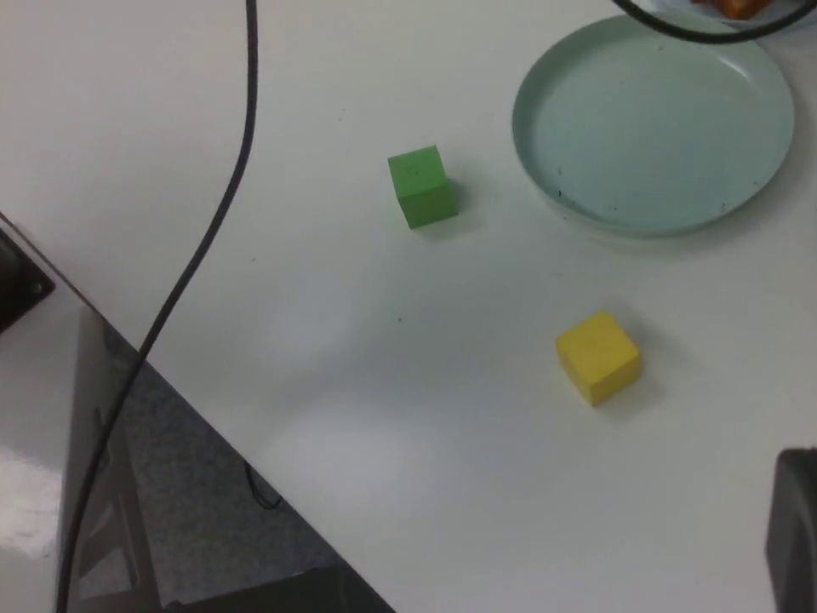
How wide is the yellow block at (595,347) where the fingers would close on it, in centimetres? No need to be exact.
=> Probably around 4 cm.
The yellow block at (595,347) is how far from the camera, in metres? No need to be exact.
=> Maybe 0.43 m.
